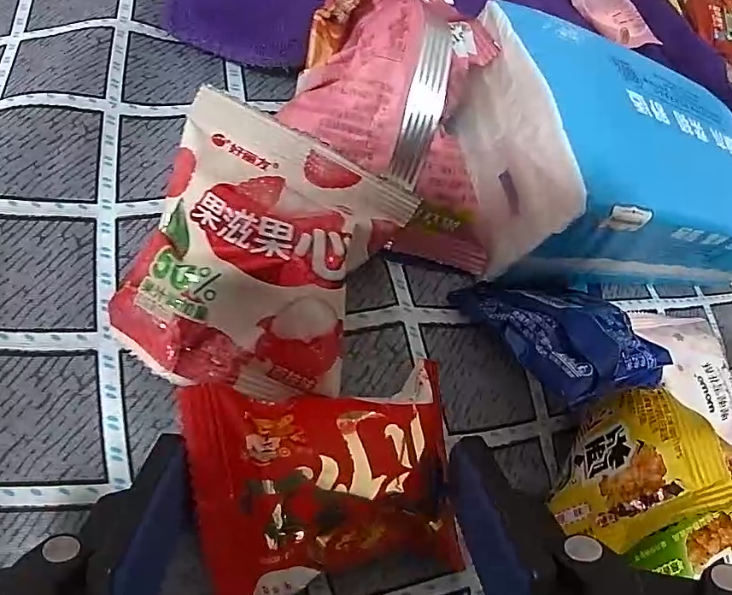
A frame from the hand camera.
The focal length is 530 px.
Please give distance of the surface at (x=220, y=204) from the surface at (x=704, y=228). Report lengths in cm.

15.2 centimetres

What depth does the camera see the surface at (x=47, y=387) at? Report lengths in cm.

11.0 centimetres

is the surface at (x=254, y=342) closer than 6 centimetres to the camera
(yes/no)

no

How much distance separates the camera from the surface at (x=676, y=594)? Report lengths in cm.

6.5 centimetres

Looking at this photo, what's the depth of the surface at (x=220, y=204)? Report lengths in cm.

12.1 centimetres

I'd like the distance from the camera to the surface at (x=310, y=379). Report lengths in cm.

12.9 centimetres

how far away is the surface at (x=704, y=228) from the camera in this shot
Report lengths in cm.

15.0 centimetres

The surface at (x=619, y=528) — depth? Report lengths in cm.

11.4 centimetres

